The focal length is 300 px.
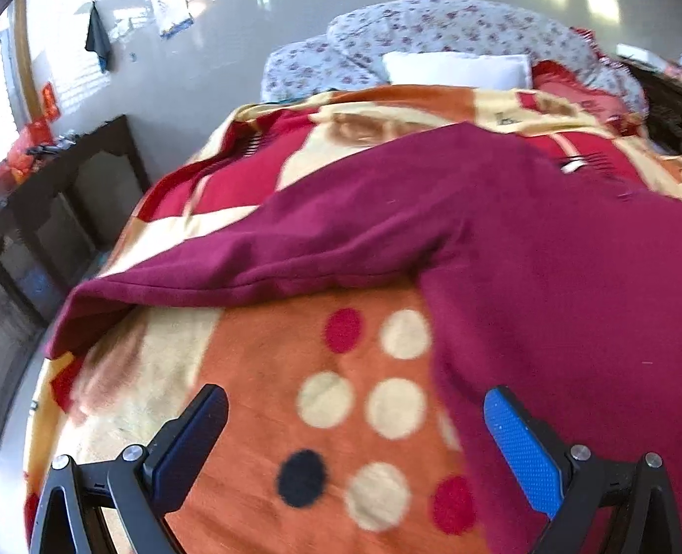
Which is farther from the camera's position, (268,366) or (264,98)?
(264,98)

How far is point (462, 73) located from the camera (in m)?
0.610

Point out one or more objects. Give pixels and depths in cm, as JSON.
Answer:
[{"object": "patterned blanket", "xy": [280, 459], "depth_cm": 14.0}, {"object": "white pillow", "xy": [458, 69], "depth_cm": 61.4}]

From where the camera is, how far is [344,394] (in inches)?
6.49

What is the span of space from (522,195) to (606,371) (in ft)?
0.506

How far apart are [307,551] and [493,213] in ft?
0.827

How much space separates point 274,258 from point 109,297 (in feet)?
0.455

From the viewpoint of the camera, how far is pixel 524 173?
0.225 m

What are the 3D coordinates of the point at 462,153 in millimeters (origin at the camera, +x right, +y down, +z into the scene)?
(108, -113, 244)

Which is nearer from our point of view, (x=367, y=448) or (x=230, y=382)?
(x=367, y=448)

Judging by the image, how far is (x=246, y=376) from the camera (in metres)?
0.176

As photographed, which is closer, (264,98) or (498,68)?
(498,68)

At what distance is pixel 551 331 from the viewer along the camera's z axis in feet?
0.517

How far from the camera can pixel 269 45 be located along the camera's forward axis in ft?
3.135

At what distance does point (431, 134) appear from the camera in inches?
10.27

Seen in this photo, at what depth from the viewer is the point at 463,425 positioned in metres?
0.133

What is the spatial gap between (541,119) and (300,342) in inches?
19.83

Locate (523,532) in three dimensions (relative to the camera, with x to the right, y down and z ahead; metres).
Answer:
(0.084, 0.118, 0.084)
